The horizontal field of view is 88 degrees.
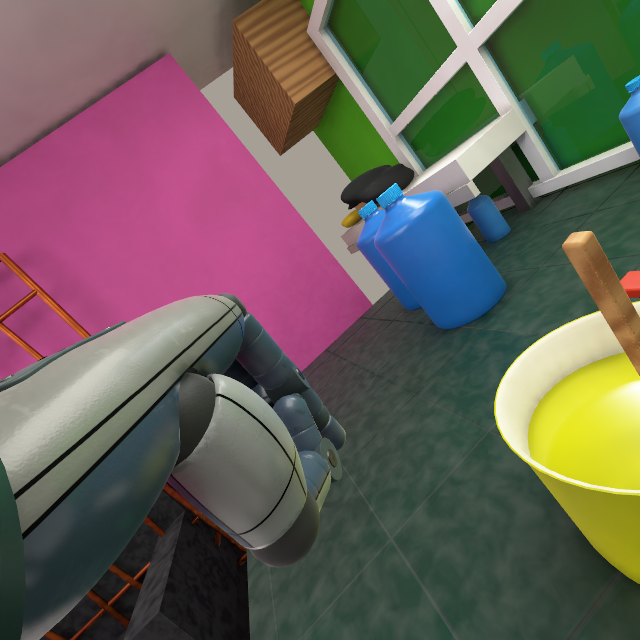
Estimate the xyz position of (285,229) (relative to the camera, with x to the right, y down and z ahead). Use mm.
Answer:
(-201, -526, 1922)

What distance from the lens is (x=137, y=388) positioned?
0.066 m

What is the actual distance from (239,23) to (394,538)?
2.311m

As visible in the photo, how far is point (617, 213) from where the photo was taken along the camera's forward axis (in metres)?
0.968

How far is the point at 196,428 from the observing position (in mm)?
75

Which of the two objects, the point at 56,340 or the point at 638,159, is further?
the point at 56,340

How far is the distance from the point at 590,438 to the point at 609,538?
0.106 metres

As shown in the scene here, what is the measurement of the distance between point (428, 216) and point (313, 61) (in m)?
1.470

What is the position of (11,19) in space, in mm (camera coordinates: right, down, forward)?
(-1078, -1050, 1156)

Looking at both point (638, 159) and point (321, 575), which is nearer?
point (321, 575)

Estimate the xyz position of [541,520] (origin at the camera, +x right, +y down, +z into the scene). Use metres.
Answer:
(0.319, 0.288, 0.476)

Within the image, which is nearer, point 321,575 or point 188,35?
point 321,575

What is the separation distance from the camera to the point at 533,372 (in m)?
0.483

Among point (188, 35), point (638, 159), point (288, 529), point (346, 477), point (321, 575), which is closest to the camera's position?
point (288, 529)

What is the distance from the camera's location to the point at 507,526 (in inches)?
19.69

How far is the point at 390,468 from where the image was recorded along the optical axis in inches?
30.30

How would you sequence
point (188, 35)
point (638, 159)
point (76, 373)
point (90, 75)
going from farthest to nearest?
point (188, 35), point (90, 75), point (638, 159), point (76, 373)

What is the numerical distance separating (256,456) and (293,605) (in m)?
0.778

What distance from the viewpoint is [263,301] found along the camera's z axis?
6.261ft

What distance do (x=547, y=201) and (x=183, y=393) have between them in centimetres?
173.6

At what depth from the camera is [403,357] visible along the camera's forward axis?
3.826 feet

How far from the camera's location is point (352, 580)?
606 millimetres

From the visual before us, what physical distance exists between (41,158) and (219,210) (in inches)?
33.68
